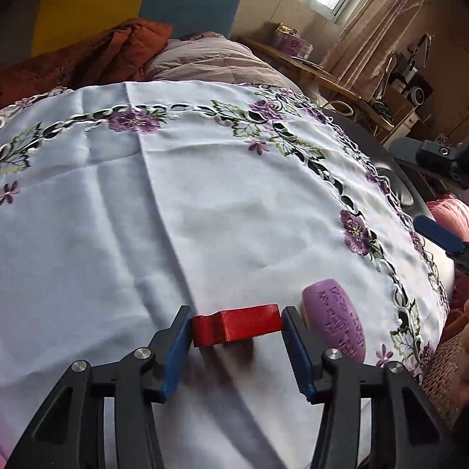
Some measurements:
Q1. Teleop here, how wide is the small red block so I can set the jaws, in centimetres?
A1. About 1.5 cm

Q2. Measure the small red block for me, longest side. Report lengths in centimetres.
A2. About 4.6 cm

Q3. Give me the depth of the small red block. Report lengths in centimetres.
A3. About 9.9 cm

